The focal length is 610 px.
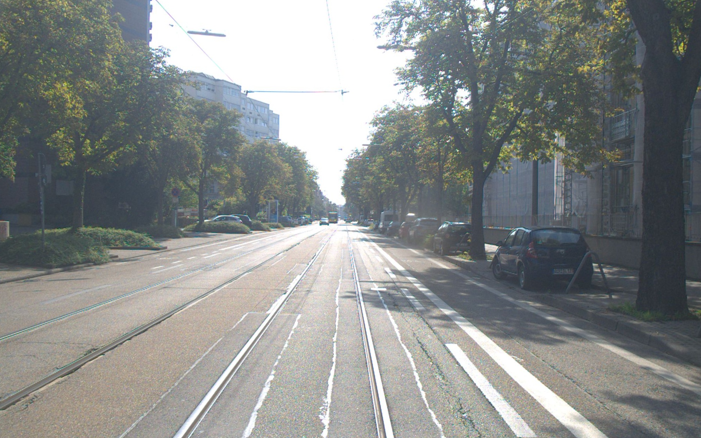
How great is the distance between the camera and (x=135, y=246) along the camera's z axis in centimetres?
2731

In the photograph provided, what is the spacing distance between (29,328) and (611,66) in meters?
10.7

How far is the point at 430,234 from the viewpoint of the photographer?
33.2m

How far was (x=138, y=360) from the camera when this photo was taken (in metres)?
6.40

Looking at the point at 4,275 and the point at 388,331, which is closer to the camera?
the point at 388,331

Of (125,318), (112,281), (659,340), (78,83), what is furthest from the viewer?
(78,83)

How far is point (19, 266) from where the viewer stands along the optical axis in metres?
17.6

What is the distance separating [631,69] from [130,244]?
72.4 feet

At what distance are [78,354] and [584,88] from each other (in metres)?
19.0

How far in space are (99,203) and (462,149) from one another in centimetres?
4084

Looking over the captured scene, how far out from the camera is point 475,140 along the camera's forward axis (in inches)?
931

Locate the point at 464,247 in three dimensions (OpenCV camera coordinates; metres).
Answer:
(5.17, 1.23, 27.48)

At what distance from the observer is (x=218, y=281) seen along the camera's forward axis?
1475 centimetres

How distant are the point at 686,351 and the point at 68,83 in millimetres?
18346

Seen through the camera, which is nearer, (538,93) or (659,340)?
(659,340)

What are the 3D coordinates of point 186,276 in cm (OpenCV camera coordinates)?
(-431, 144, 1589)

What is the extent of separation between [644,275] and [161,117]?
67.8 feet

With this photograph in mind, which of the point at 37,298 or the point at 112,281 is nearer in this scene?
the point at 37,298

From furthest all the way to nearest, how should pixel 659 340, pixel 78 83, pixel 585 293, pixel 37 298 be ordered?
1. pixel 78 83
2. pixel 585 293
3. pixel 37 298
4. pixel 659 340

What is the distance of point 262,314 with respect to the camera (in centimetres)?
980

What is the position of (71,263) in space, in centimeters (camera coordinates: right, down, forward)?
(-839, 127, 1825)

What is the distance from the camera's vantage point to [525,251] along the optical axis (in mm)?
15034

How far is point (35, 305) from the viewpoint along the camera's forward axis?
10501mm
